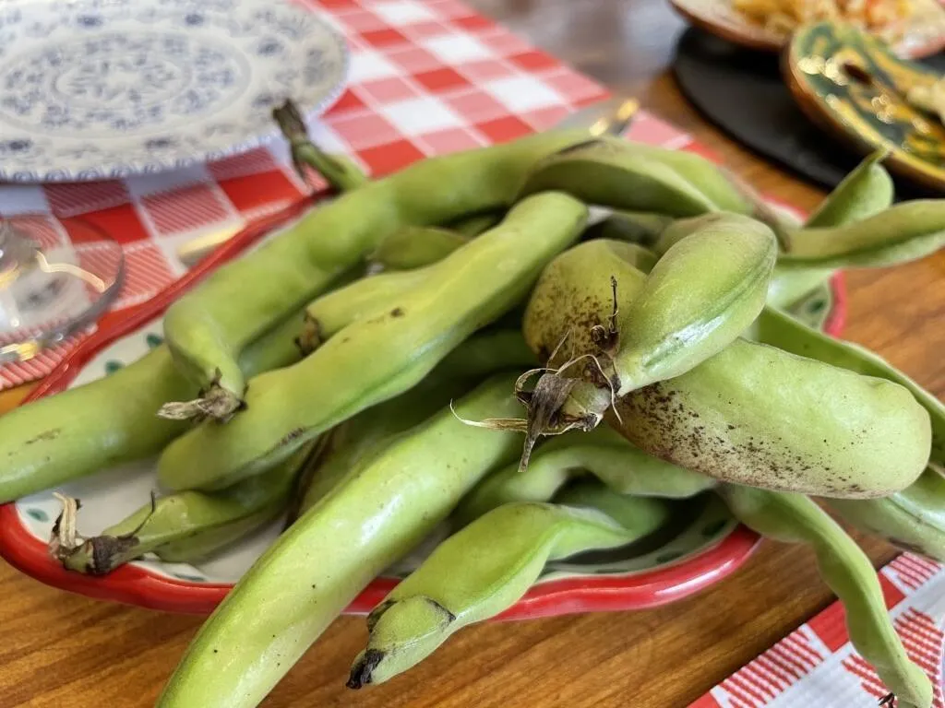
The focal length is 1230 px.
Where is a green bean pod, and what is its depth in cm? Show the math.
Pixel: (335, 253)
Edges: (173, 352), (581, 131)
Size in pixels = √((581 − 173)² + (352 − 131)²) = 464 px
Real size ≈ 14.0 cm
Distance from the camera = focal length × real size ÷ size in pixels = 1230 × 14.0 ÷ 464 = 37.1 cm
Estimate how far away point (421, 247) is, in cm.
36.4
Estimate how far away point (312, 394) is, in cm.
31.5
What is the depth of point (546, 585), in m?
0.311
